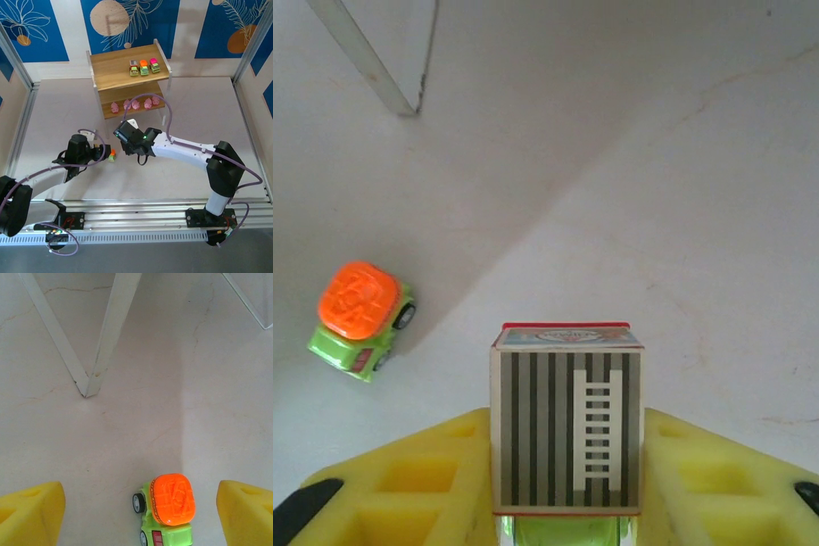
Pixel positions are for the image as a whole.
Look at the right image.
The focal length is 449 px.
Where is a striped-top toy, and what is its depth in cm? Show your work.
Position in the image: (564, 427)
Opposite edges: (491, 419), (644, 419)
Size in pixels = 644 - 491 = 153 px
Actual size ~ 2.7 cm
Distance from the camera = focal length * actual size / size in pixels = 449 * 2.7 / 153 = 7.9 cm
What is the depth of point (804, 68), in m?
0.22
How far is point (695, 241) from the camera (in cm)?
21.0
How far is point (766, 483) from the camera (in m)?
0.06
